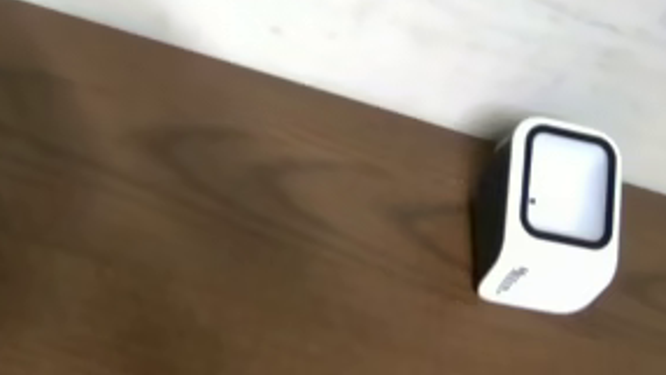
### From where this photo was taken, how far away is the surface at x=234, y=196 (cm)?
56 cm

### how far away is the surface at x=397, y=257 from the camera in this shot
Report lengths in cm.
58 cm

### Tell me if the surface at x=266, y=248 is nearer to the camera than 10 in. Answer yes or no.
no

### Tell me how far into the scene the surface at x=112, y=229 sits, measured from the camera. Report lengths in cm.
51 cm

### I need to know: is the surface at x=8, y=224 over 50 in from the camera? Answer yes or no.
no

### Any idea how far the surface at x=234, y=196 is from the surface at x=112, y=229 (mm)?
95 mm

